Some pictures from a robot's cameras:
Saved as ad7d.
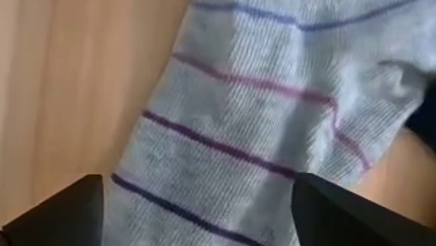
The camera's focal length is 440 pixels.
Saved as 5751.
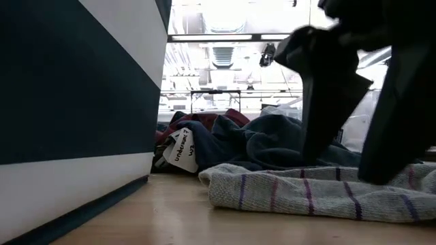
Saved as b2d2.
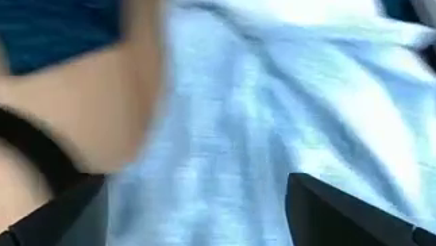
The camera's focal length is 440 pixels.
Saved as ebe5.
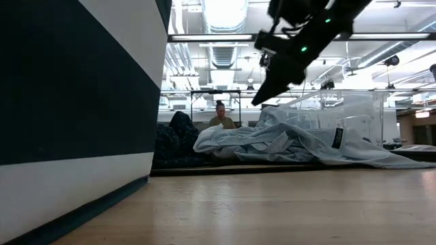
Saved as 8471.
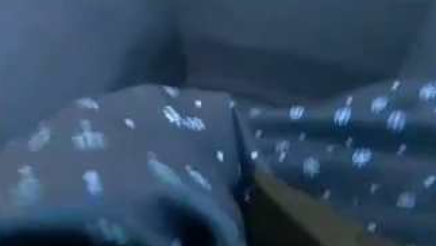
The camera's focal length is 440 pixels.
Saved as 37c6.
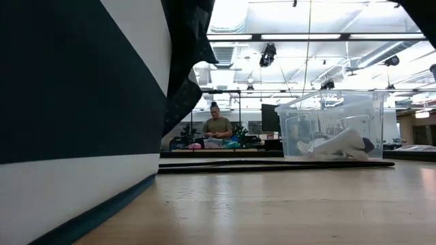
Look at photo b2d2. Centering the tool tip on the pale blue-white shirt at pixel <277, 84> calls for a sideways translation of 4.2 centimetres right.
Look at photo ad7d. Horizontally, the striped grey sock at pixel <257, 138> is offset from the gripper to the right.
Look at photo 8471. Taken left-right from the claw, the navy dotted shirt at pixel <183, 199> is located 0.8 centimetres left.
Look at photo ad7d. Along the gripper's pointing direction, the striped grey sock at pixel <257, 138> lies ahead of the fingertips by 1.1 centimetres.
